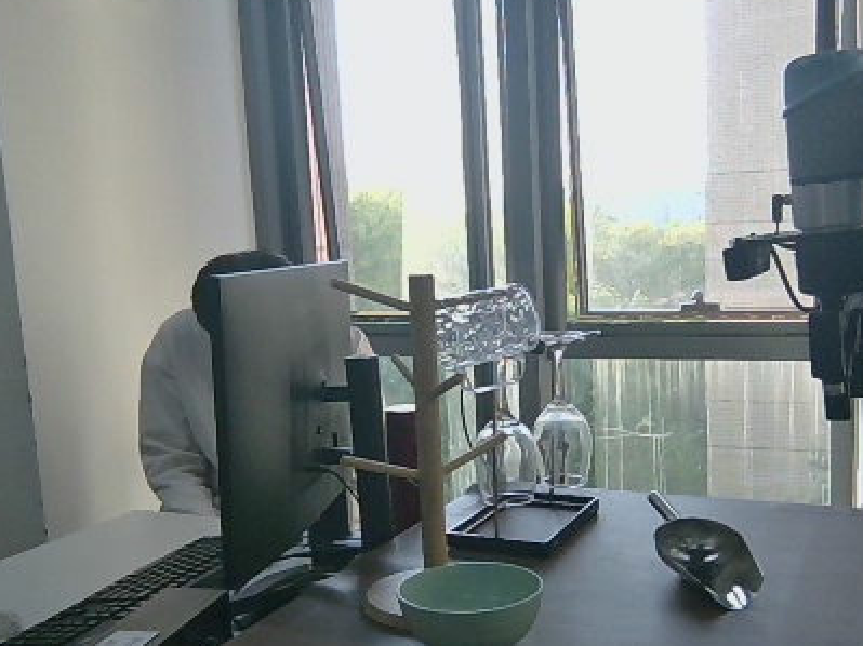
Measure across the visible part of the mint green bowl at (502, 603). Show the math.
Real span ~ 11.7 cm
Edge pixels: (403, 610), (537, 610)
Apparent span = 537 - 403 = 134 px
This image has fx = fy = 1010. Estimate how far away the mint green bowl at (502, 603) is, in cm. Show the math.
Depth = focal length * real span / apparent span = 1010 * 11.7 / 134 = 88.2 cm
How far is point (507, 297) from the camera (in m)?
1.043
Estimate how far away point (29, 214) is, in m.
2.255
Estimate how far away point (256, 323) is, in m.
1.050
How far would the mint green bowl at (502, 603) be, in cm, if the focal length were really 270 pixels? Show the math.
Depth = focal length * real span / apparent span = 270 * 11.7 / 134 = 23.6 cm
